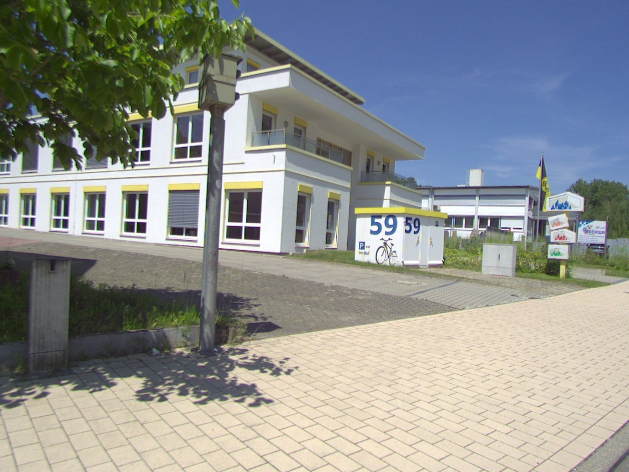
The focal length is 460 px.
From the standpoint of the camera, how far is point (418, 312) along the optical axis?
837 centimetres

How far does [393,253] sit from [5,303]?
13119mm

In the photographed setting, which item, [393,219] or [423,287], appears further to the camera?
[393,219]

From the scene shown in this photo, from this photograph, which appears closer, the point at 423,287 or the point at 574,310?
the point at 574,310

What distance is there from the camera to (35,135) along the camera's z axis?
6.06m

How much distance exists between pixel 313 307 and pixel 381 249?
8.81 metres

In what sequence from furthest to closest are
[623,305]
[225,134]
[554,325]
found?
[623,305]
[554,325]
[225,134]

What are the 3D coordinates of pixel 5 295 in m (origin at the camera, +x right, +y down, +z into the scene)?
(-3.44, 0.64, 5.06)

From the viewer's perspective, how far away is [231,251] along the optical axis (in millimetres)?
19385

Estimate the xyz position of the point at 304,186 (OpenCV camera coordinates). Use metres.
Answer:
(-0.43, -2.04, 19.79)

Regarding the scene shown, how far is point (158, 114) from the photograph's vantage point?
3.77m

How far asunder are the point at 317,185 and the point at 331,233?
10.4 ft

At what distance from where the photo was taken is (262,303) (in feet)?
27.9

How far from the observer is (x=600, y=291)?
1342 centimetres

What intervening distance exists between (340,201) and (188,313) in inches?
686

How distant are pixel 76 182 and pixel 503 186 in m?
40.5

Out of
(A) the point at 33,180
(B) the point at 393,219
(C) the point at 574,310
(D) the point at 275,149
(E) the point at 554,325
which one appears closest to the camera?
(E) the point at 554,325

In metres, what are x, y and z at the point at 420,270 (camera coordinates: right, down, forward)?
(3.47, 1.10, 15.19)

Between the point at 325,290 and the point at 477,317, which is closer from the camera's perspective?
the point at 477,317

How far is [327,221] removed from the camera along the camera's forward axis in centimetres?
2155

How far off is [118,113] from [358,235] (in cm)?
1412

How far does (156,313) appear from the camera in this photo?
5.94 m

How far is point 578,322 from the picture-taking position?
819 centimetres
